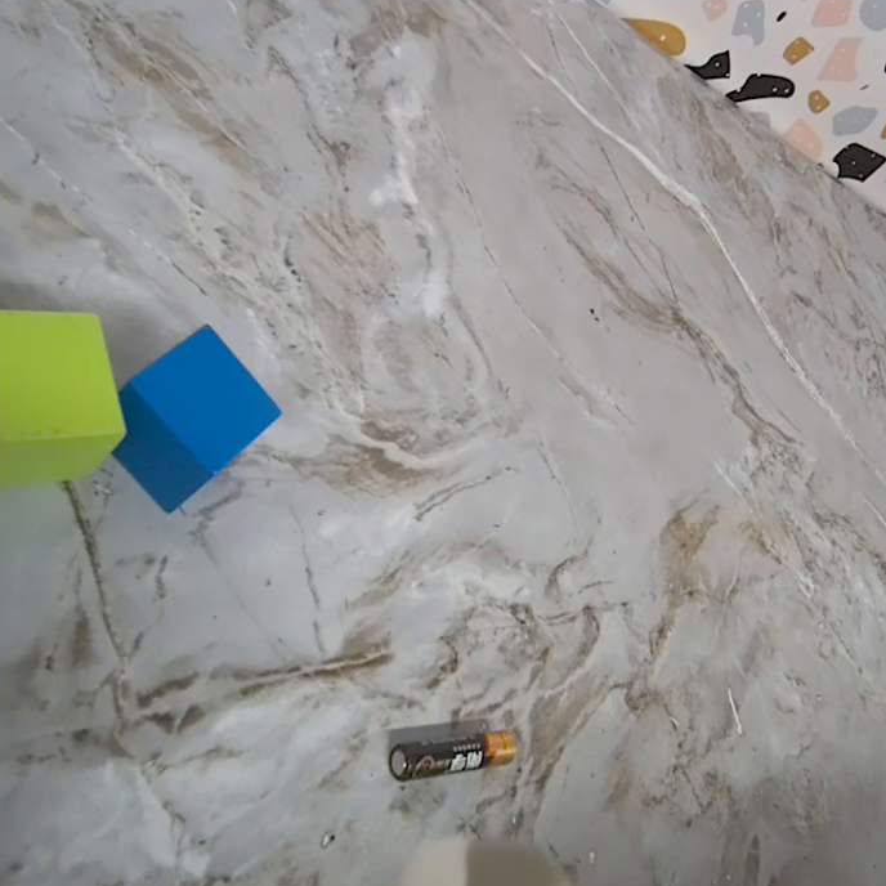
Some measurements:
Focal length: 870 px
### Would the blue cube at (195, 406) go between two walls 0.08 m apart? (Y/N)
Y

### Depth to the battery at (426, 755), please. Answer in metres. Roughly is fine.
0.26

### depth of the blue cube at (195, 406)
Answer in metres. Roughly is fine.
0.22

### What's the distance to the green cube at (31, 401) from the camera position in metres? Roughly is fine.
0.20

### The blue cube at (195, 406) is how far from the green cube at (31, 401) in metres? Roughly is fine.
0.04

